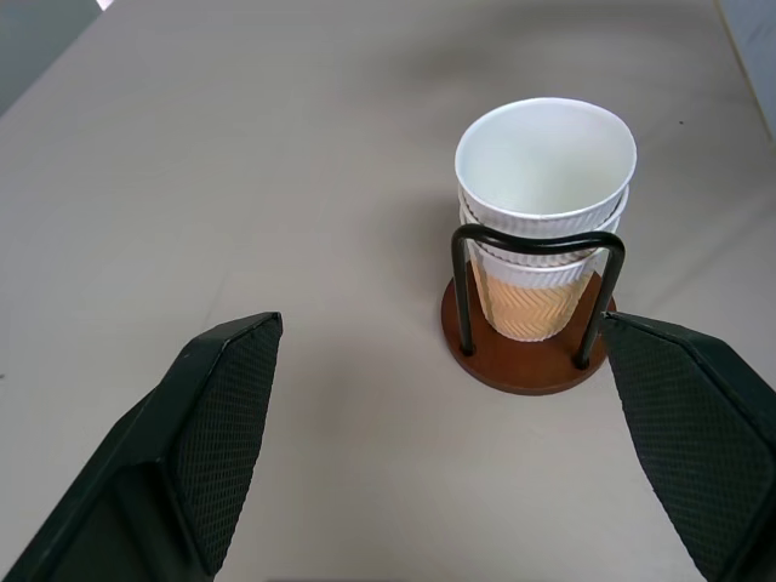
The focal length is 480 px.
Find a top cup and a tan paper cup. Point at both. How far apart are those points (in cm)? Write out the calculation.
Top cup: at (546, 164), depth ≈ 23.6 cm
Tan paper cup: at (529, 302), depth ≈ 23.0 cm
Offset in the image plane ≈ 6.9 cm
Depth offset = 23.6 − 23.0 = 0.6 cm
Total distance = √(offset in the image plane² + depth offset²) = √(6.9² + 0.6²) = 6.9 cm
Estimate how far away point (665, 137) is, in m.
0.359
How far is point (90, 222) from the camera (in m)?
0.429
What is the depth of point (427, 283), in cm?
32.2
